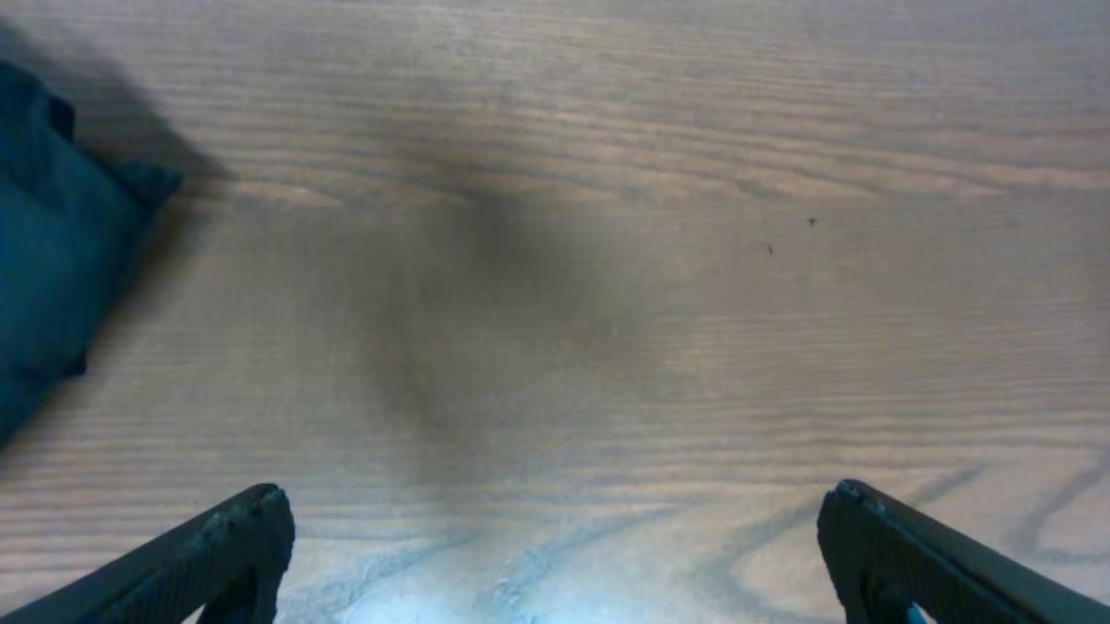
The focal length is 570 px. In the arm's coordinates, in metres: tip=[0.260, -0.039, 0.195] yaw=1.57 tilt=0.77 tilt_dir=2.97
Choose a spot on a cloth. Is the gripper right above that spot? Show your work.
Cloth: at (78, 201)
Going straight down, the gripper lands at: (489, 493)
Gap right in the picture ≈ -0.165 m
Gap up in the picture ≈ 0.104 m
Picture right, in the arm's axes = (cos(yaw), sin(yaw)) = (cos(1.57), sin(1.57)) = (0.001, 1.000)
Picture up, in the arm's axes = (-sin(yaw), cos(yaw)) = (-1.000, 0.001)
Move = gap right × picture right + gap up × picture up = -0.165 × (0.001, 1.000) + 0.104 × (-1.000, 0.001) = (-0.104, -0.165) m
New position = tip + move = (0.260, -0.039) + (-0.104, -0.165) = (0.156, -0.204) m
Distance to move = √((-0.104)² + (-0.165)²) = 0.195 m
Lined up (within 0.02 m)? 0.195 ≥ 0.02, so no
